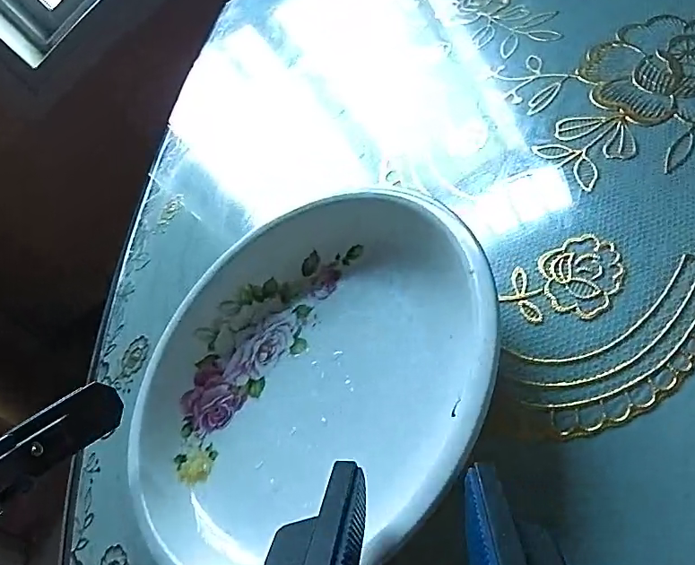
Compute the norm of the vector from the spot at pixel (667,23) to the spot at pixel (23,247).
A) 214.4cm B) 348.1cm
A
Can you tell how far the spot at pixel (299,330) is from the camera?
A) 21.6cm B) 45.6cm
A
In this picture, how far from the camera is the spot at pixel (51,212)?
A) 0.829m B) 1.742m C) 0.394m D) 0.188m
B
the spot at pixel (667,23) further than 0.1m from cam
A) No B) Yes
B
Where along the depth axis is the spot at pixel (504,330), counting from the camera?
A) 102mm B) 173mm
B
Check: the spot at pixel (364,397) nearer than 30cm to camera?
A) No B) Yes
B
